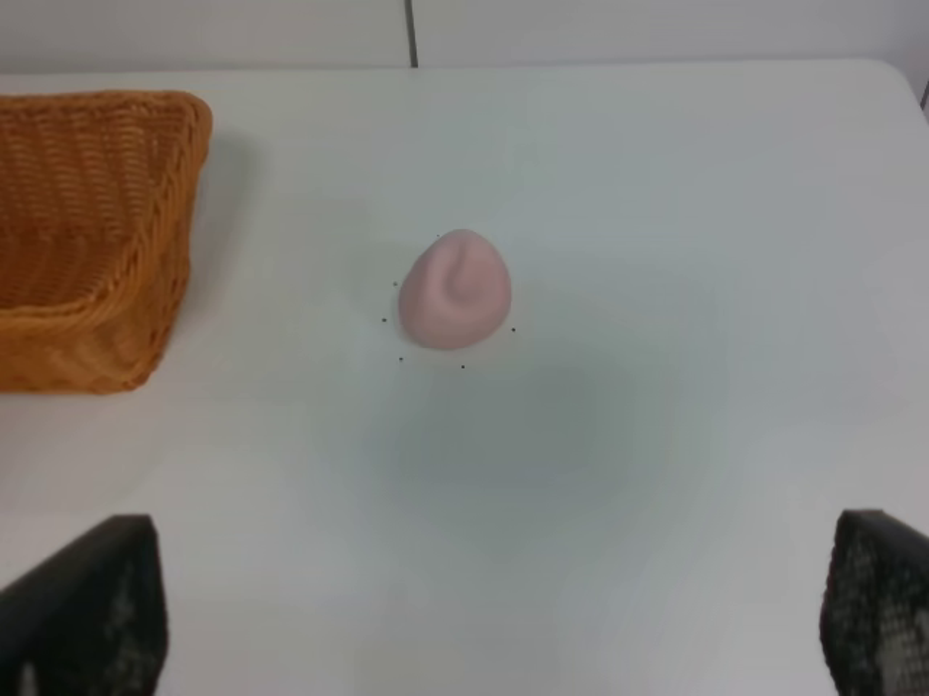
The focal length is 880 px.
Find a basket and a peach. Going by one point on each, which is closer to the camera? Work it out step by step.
Basket: at (87, 247), depth ≈ 56.3 cm
Peach: at (453, 290), depth ≈ 48.0 cm
Compare the depths: 48.0 < 56.3
Closer to the camera: peach
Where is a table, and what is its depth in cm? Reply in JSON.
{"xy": [682, 203], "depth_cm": 57.8}
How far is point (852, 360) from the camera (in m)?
0.486
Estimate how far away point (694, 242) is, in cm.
55.2
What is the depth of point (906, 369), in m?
0.481
